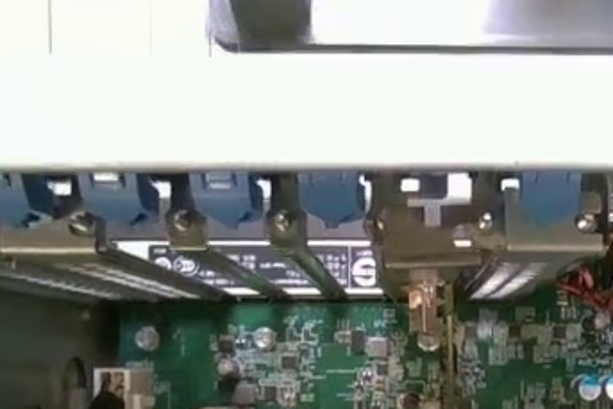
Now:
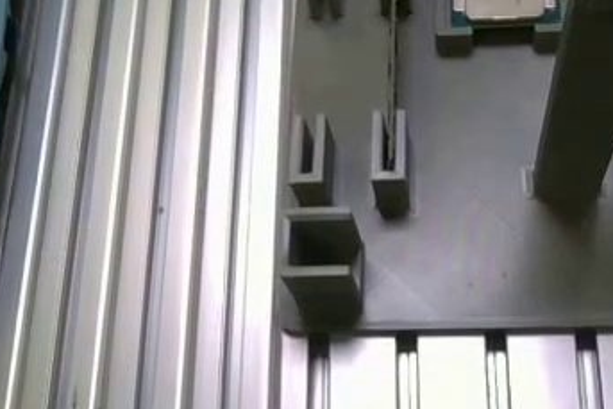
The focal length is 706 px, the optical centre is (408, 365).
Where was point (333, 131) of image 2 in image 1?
out of view
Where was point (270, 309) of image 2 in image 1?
[201, 16]
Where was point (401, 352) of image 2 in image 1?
hidden
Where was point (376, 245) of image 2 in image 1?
out of view
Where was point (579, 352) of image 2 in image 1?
hidden
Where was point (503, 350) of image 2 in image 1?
hidden
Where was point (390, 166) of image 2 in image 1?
out of view
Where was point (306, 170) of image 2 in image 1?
out of view
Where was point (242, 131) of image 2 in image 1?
out of view
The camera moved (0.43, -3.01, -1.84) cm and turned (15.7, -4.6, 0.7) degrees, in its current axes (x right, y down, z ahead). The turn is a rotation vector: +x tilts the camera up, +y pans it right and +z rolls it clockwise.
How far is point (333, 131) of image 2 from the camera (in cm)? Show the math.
In image 1: out of view, so can't triangulate
Estimated depth ≈ 33.9 cm
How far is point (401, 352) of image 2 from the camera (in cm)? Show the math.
In image 1: hidden, so can't triangulate
Estimated depth ≈ 31.5 cm
